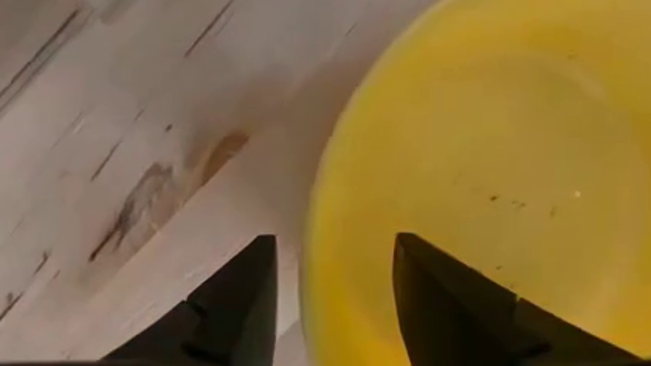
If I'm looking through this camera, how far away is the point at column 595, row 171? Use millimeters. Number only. 152
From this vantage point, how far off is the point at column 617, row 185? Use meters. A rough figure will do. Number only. 0.15
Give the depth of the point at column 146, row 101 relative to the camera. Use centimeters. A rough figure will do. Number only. 12
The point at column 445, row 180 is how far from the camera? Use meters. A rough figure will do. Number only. 0.14
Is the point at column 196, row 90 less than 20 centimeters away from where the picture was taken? Yes
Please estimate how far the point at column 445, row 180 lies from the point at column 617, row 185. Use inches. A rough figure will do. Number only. 2
